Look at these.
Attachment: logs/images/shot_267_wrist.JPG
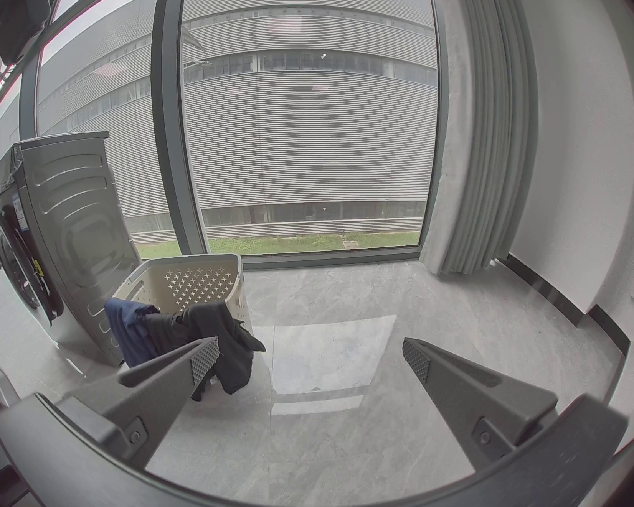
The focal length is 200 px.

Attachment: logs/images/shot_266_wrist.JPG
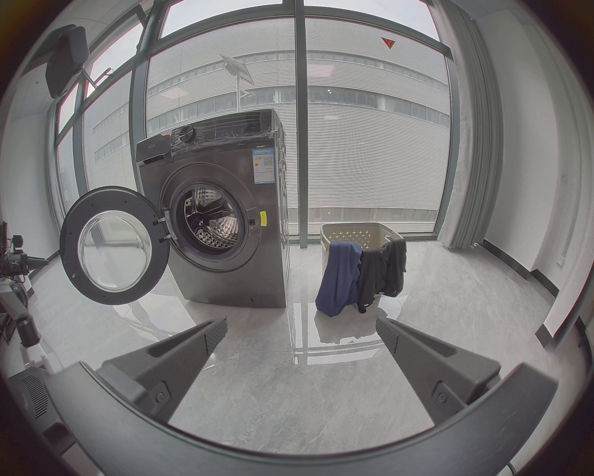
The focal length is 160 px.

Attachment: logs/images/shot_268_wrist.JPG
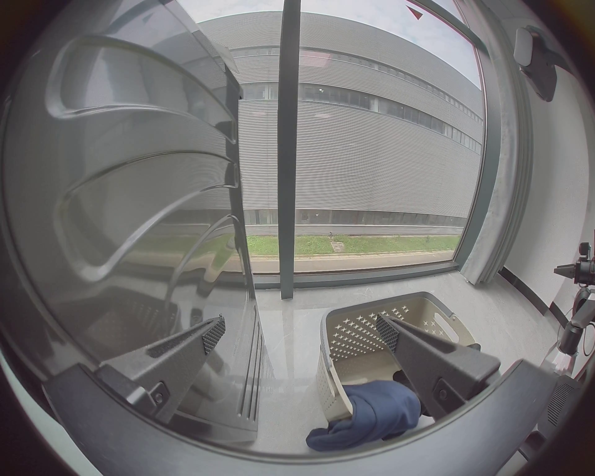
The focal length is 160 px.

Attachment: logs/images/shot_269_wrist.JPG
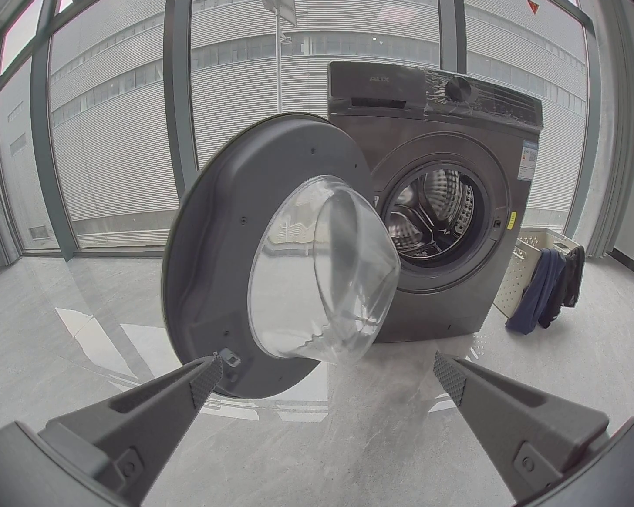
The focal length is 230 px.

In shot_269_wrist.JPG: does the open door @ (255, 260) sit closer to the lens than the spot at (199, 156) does Yes.
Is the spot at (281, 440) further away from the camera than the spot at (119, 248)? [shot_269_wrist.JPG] No.
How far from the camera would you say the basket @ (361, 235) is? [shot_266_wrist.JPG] 88.9cm, roughly.
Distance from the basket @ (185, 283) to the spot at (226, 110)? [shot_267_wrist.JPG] I get 83.5cm.
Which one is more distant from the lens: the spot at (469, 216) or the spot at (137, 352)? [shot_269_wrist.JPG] The spot at (137, 352), it's more distant.
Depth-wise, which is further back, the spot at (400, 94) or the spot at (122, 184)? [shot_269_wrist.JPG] The farther one is the spot at (122, 184).
